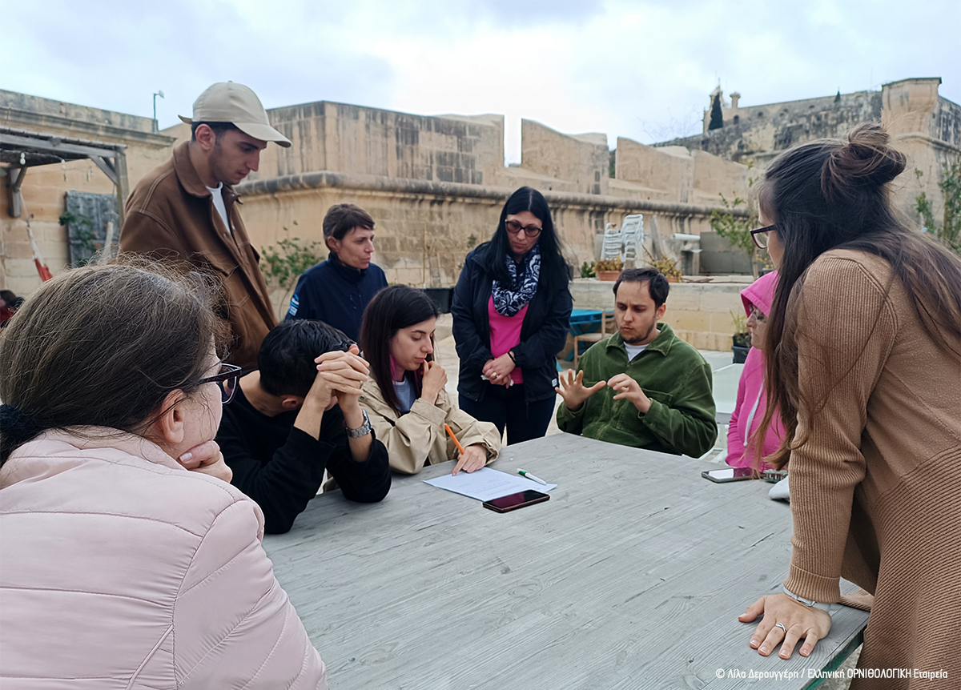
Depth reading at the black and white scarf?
It's about 296 centimetres away.
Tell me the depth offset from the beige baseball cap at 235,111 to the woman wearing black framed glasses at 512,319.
Around 72 centimetres deeper.
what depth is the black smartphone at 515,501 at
192 centimetres.
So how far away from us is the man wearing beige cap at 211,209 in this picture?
Somewhere near 229 centimetres.
